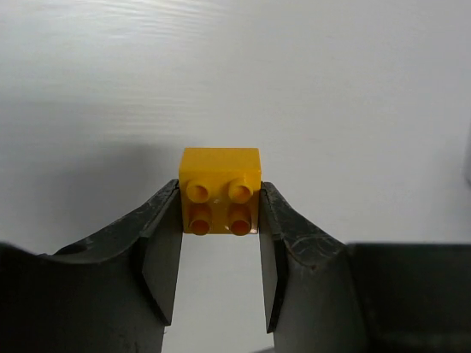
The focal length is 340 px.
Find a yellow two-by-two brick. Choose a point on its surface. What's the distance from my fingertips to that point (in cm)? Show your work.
Where the fingertips would meet: at (221, 188), depth ≈ 14.9 cm
Yellow two-by-two brick: at (220, 172), depth ≈ 12.8 cm
Forward = object depth - fingertip depth = 12.8 - 14.9 = -2.1 cm
Right of the fingertips ≈ 0.0 cm
Down from the fingertips ≈ -0.9 cm
Distance = √(forward² + right² + down²) = √((-2.1)² + 0.0² + (-0.9)²) = 2.3 cm
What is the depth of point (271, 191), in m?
0.13
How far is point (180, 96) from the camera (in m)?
0.22
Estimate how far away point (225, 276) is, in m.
0.28
